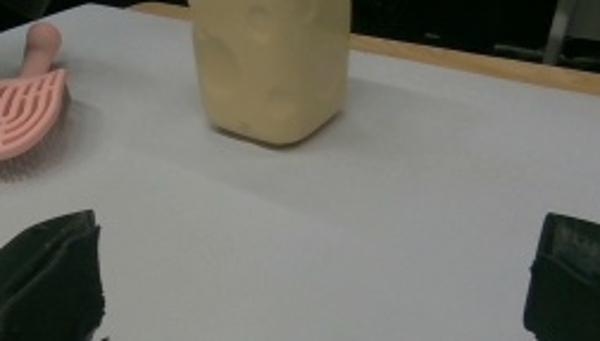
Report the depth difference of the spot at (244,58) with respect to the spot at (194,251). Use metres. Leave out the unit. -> 0.053
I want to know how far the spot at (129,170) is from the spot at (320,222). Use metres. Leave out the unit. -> 0.131
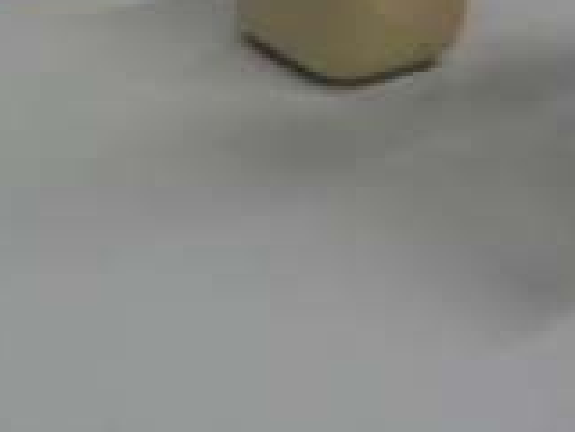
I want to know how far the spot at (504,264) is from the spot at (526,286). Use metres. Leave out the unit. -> 0.011
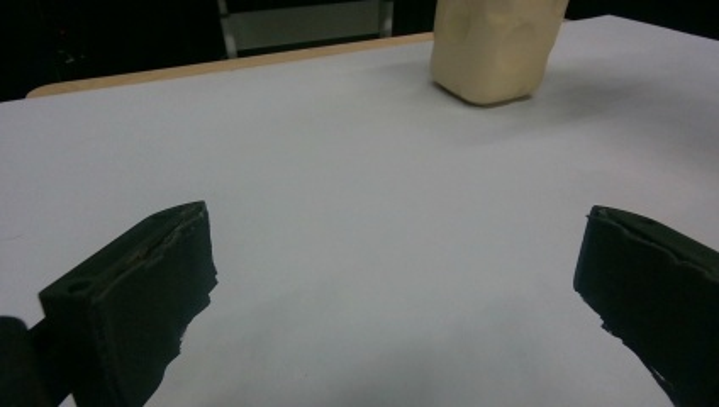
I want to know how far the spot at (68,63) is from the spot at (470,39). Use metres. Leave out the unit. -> 1.557
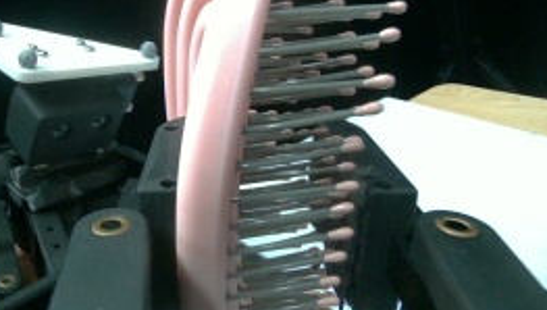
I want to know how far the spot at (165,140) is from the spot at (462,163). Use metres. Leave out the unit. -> 0.406
